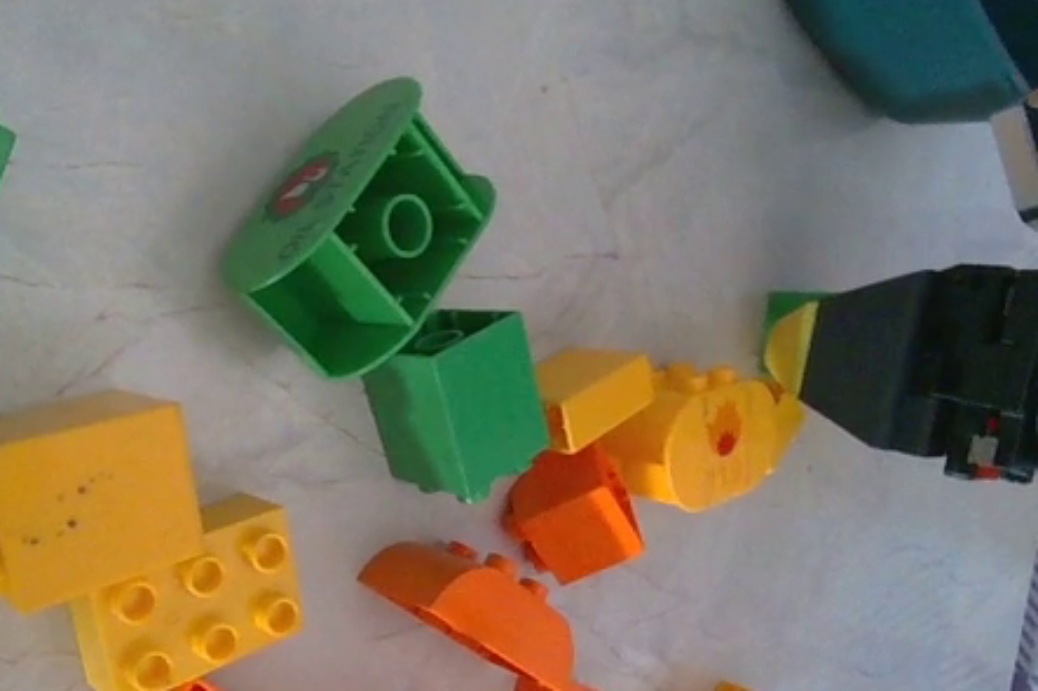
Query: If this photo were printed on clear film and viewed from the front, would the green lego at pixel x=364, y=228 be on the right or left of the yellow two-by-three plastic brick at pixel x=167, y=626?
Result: right
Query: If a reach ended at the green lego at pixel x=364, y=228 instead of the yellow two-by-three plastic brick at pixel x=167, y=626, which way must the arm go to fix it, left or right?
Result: left
